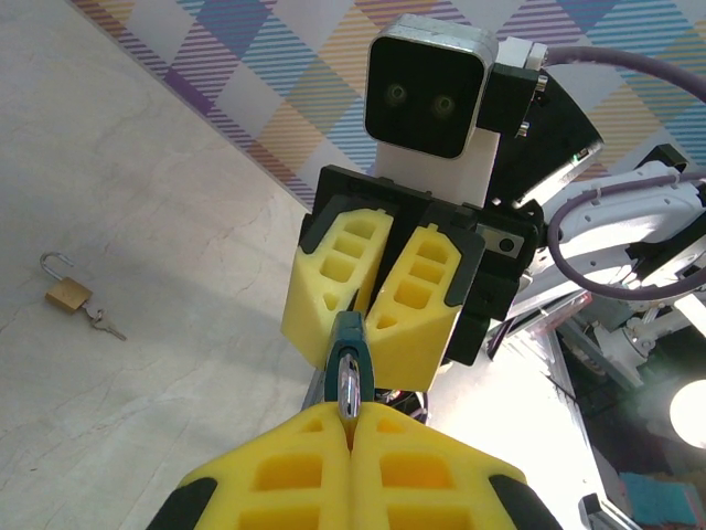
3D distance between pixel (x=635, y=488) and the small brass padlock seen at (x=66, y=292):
358.6 centimeters.
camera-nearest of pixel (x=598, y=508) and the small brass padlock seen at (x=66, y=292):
The small brass padlock seen at (x=66, y=292).
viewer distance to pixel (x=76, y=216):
40.2 centimeters.
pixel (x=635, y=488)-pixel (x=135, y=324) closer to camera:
Pixel (x=135, y=324).
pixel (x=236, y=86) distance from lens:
70.0 centimeters.
